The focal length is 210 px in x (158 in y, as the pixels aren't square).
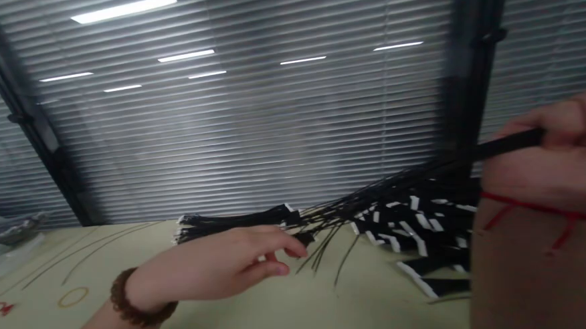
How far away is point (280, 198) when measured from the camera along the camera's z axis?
23.82 inches

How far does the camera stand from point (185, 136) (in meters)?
0.517

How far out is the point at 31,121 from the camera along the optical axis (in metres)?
0.407

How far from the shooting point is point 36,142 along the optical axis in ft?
1.381

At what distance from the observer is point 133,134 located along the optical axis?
496 millimetres

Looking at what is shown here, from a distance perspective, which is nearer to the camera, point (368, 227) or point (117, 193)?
point (368, 227)

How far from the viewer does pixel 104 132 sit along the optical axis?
1.579ft

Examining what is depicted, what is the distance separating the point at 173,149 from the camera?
525 mm

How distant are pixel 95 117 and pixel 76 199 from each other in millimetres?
347

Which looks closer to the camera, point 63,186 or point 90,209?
point 63,186

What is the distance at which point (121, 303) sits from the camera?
0.126 metres

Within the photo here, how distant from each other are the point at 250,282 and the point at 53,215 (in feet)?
2.573

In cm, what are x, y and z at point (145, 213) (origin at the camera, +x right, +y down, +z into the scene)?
(-47.6, 21.4, 60.2)

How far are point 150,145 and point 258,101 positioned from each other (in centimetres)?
33.3

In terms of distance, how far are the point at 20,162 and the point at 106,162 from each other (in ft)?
0.748

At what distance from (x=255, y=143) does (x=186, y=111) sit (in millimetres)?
209

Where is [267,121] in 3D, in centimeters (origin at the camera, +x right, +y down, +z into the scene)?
(-6.4, -14.4, 53.3)

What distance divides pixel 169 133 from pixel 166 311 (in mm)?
502

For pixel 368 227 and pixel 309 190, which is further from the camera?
pixel 309 190

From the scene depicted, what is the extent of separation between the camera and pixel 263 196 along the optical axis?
60.7 cm

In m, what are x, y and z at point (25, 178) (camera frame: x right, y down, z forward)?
(-0.787, 0.054, 0.464)
